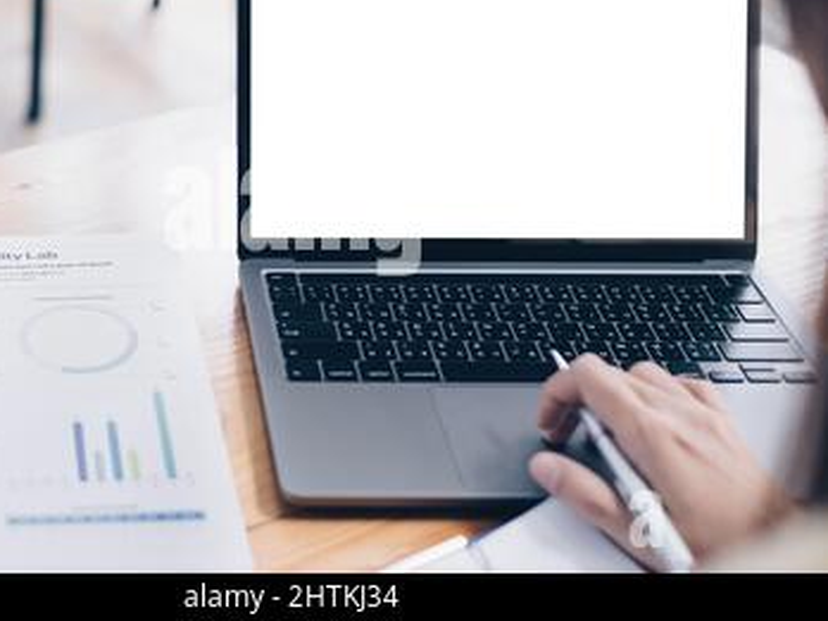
Which has the larger distance to the camera, the white notebook at 527,548 or the white blank laptop screen at 498,86?
the white blank laptop screen
From this vantage point, how far off is the pen at 636,496?
Depth: 1039 millimetres.
Work out how far the laptop keyboard at 522,327 is from the camera's viewpoint.
It's about 1190 millimetres away.
Kindly provide the distance between the pen at 636,496 and the spot at 767,417.
Close to 128 millimetres.
Tell me which of the spot at 265,91 and the spot at 331,496 sits nearer to the lens.
The spot at 331,496 sits closer.
Depth estimate for the spot at 767,417, please.
1133 millimetres, roughly.
